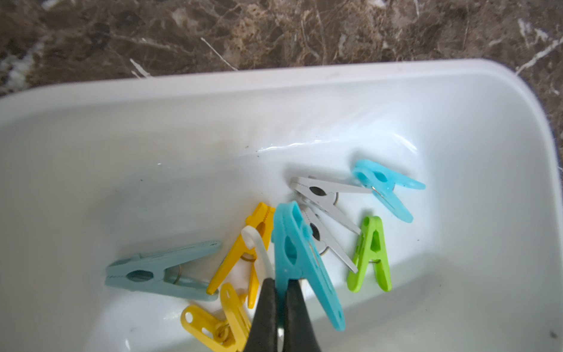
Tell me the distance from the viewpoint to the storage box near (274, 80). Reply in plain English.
About 6.5 cm from the camera.

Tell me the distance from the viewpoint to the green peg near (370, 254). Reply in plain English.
About 13.6 cm from the camera.

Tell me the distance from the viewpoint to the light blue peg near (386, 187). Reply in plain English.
About 13.8 cm from the camera.

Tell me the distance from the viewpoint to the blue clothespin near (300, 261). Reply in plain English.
About 8.2 cm from the camera.

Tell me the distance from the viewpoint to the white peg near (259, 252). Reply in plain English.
About 10.1 cm from the camera.

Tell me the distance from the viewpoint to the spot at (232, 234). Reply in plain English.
About 12.2 cm from the camera.

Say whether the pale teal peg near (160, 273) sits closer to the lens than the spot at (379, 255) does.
Yep

